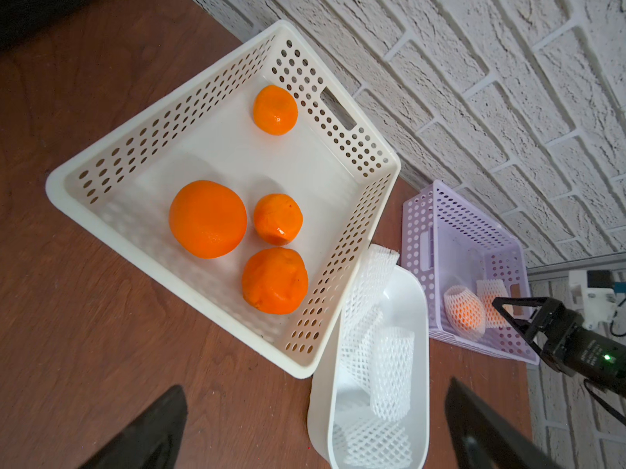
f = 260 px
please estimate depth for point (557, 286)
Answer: 69.5 centimeters
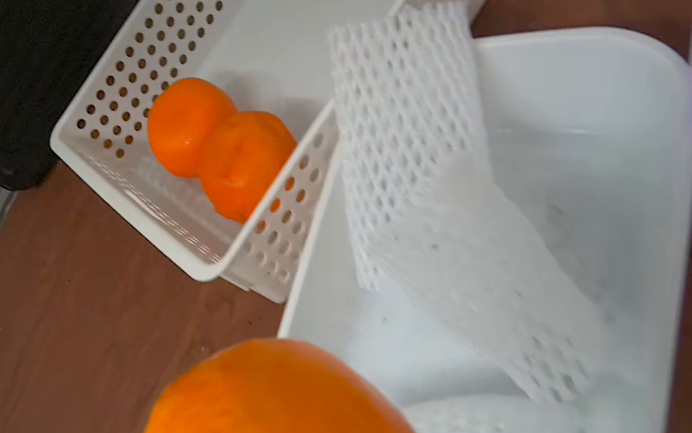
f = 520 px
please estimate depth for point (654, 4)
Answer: 33.7 centimeters
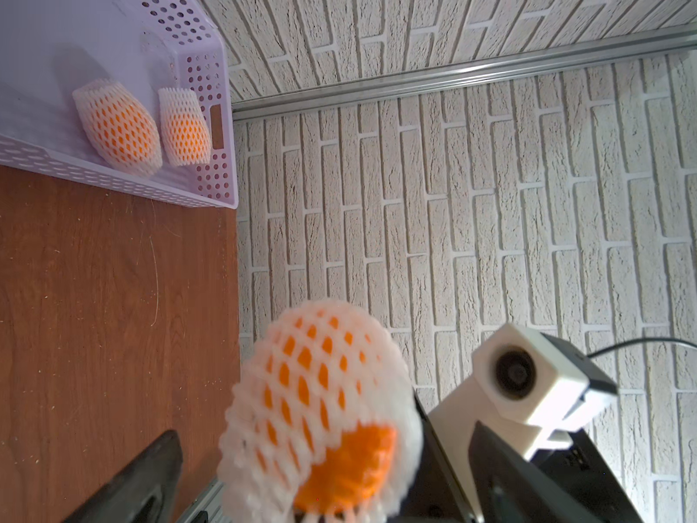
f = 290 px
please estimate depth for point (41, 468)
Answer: 23.5 centimeters
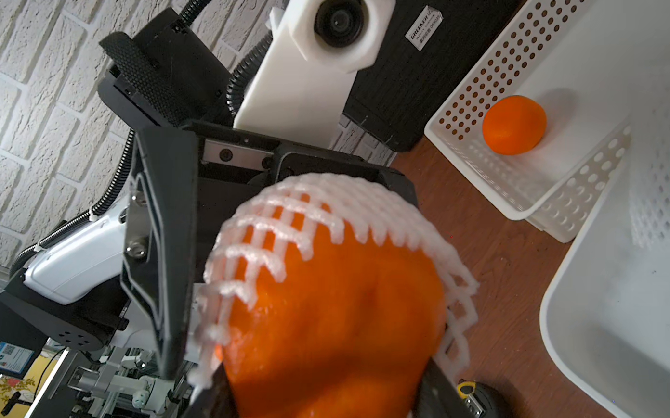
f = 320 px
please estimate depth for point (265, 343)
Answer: 8.0 centimeters
